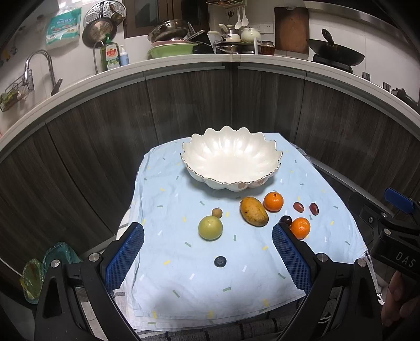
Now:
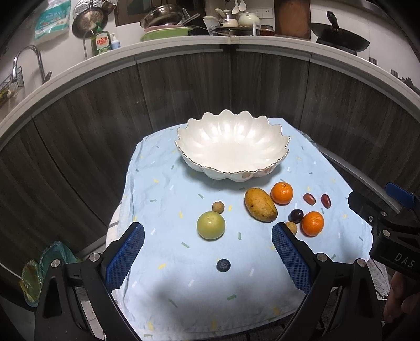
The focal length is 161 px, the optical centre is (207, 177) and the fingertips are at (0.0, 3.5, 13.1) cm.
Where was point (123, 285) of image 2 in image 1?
[130, 279]
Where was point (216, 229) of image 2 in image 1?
[215, 230]
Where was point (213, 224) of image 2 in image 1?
[212, 226]
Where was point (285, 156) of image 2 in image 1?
[277, 169]
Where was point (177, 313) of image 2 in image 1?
[179, 303]
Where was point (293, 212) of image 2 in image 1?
[283, 218]
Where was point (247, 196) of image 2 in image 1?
[242, 204]
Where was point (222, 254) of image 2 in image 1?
[219, 253]
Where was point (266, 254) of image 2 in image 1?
[258, 253]
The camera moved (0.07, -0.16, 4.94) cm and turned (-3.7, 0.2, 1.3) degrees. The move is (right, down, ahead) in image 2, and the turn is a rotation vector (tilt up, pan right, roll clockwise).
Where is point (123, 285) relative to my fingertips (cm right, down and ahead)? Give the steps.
Same point in image 1: (130, 279)
Lens distortion: too large to triangulate
Depth ≈ 19.4 cm
Right of the camera ≈ -13.8 cm
Down from the camera ≈ 17.7 cm
From the fingertips = (right, down, depth) − fingertips = (-13.8, 17.7, 19.4) − (0.0, 3.5, 13.1) = (-13.8, 14.2, 6.3) cm
Would the fingertips close on that exact spot? no
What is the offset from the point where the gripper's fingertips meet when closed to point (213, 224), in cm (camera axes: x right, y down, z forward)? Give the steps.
Same point in image 1: (212, 226)
Lens distortion: small
With the camera's turn undone = (212, 226) rotated by (3.7, -0.2, -1.3) degrees = (212, 215)
Parallax in y = 215 − 224 = -9 px, too small to triangulate
Depth ≈ 24.3 cm
Right of the camera ≈ 0.8 cm
Down from the camera ≈ 7.3 cm
From the fingertips = (right, down, depth) − fingertips = (0.8, 7.3, 24.3) − (0.0, 3.5, 13.1) = (0.8, 3.8, 11.2) cm
Would the fingertips close on that exact spot? no
